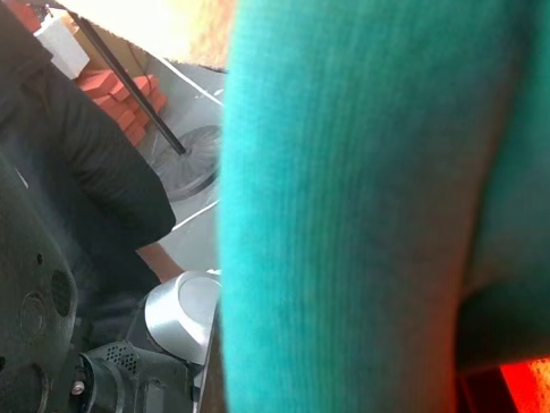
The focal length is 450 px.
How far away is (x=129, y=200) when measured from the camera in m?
0.824

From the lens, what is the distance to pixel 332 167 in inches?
1.94

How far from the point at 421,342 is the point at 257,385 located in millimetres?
21

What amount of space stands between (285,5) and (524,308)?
5.2 centimetres

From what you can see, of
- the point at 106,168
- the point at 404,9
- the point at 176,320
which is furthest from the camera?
the point at 106,168

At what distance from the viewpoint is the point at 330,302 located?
0.052 meters

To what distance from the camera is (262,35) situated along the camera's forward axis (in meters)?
0.048

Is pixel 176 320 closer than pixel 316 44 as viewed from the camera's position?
No

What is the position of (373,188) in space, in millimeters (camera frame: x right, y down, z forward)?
(11, -2, 51)

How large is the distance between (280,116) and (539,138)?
1.24 inches

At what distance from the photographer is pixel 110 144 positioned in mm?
794

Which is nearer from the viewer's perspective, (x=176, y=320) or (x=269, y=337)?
(x=269, y=337)

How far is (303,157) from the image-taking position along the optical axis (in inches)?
1.94

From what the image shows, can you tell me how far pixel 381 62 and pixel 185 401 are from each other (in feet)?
1.171

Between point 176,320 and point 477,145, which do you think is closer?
point 477,145

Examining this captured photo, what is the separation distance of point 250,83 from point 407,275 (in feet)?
0.096

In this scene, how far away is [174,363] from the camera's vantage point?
388 mm

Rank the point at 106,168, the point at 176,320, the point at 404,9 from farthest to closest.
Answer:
1. the point at 106,168
2. the point at 176,320
3. the point at 404,9

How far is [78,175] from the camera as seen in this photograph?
76.0 cm

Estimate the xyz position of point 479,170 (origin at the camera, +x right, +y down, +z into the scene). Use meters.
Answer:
(0.025, -0.004, 0.054)

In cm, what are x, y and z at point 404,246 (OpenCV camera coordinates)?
(1.5, 0.5, 5.3)

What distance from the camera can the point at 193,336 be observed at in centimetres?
41.8

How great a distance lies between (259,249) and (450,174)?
2.5cm
